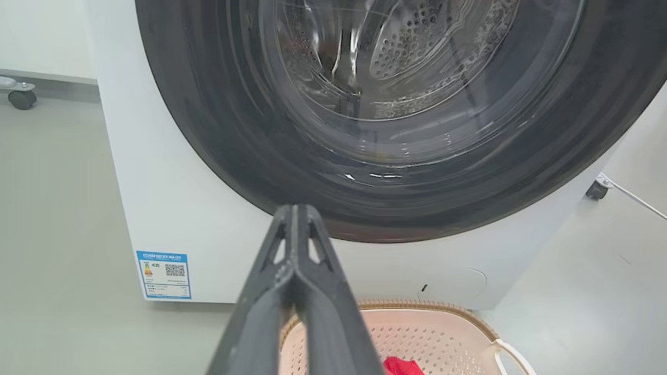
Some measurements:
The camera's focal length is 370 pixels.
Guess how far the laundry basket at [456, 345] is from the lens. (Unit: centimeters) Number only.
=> 52
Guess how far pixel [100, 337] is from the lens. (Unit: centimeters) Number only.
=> 49
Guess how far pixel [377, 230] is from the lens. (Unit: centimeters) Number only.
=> 50
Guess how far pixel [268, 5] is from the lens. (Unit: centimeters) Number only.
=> 35
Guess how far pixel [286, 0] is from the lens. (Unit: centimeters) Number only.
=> 36
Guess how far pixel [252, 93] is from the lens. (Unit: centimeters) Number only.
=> 39
